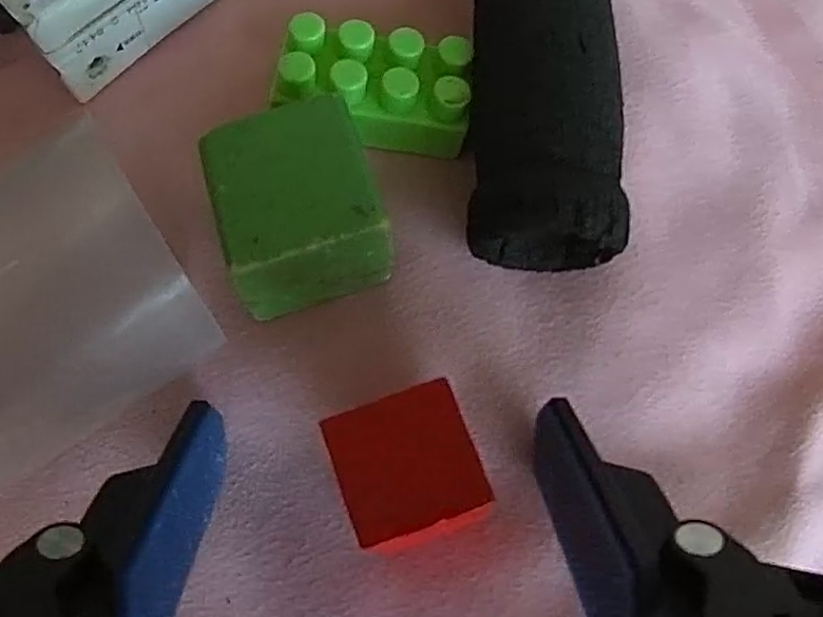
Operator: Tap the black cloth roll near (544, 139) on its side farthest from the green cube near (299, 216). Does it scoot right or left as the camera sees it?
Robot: left
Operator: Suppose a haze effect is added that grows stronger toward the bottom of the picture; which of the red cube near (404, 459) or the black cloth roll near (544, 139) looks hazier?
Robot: the red cube
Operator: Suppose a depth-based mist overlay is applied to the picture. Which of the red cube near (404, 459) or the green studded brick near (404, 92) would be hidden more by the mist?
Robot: the green studded brick
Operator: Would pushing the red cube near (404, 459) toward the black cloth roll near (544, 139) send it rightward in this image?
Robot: yes
